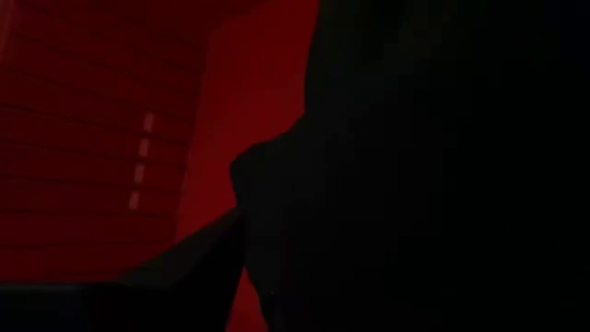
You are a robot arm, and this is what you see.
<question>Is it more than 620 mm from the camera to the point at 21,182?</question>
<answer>No.</answer>
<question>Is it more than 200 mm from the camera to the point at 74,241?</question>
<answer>Yes.</answer>
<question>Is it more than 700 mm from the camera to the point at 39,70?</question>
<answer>No.</answer>
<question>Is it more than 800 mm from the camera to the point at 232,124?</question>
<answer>No.</answer>
